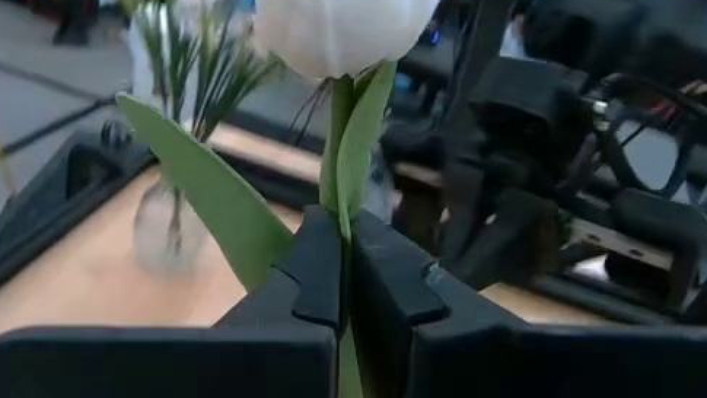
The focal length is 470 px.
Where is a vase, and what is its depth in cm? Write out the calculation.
Position in the image: (168, 235)
Edge pixels: (136, 216), (203, 242)
Apparent span = sqrt((203 - 136)**2 + (242 - 216)**2) = 72 px
True span ~ 7.0 cm
Distance = focal length * true span / apparent span = 470 * 7.0 / 72 = 45.7 cm
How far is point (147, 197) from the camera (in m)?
0.457
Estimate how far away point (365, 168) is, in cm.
10.5
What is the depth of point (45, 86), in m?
3.003
